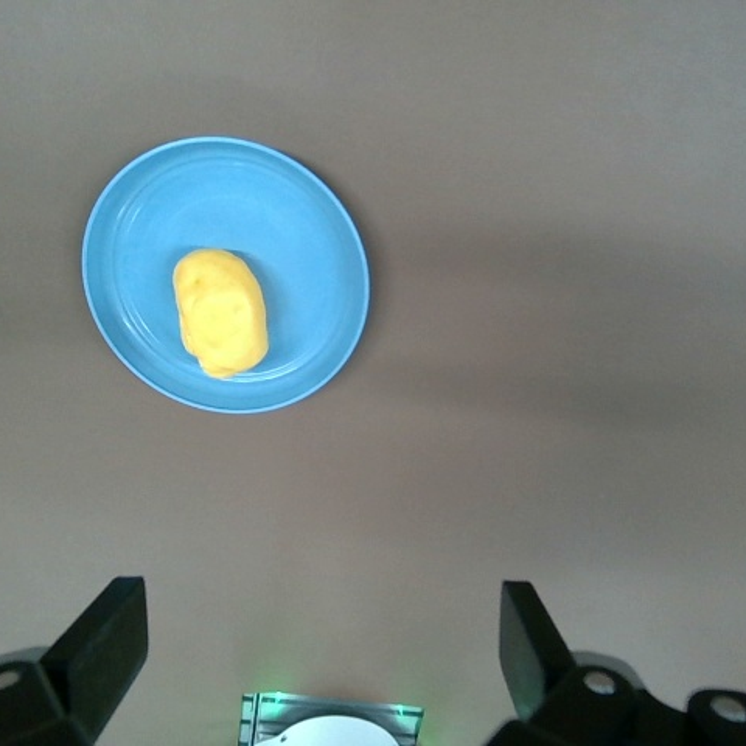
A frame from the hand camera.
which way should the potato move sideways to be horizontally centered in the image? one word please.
Right
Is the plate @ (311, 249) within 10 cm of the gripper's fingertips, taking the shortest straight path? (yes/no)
No
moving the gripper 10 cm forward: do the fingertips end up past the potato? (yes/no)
No
